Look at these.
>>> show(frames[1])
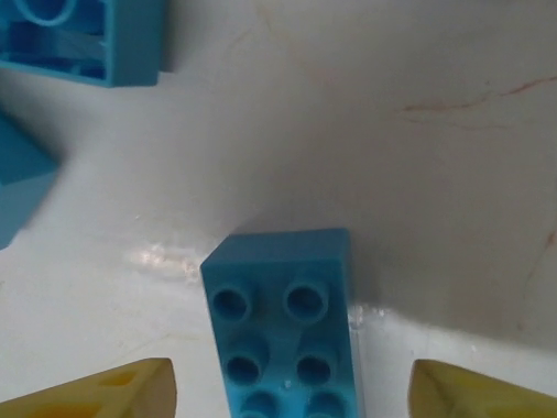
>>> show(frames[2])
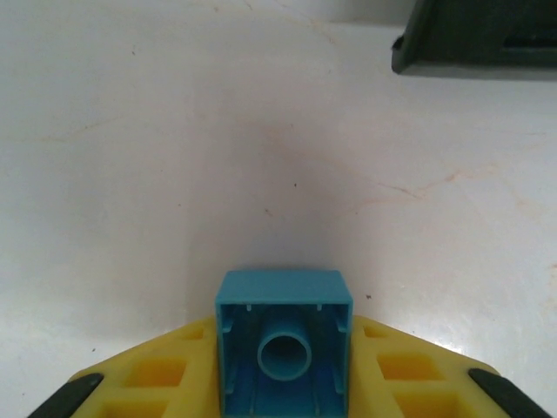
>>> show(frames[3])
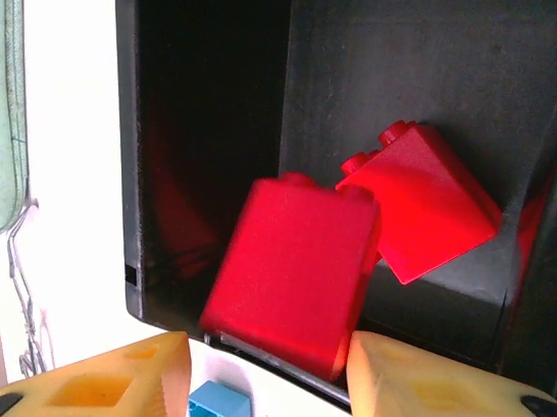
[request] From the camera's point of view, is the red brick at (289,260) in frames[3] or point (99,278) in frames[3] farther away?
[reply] point (99,278) in frames[3]
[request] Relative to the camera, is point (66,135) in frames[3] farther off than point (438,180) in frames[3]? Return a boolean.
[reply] true
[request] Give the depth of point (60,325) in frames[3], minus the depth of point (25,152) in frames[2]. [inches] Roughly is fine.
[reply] 10 inches
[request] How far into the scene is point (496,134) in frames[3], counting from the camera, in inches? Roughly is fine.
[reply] 5 inches
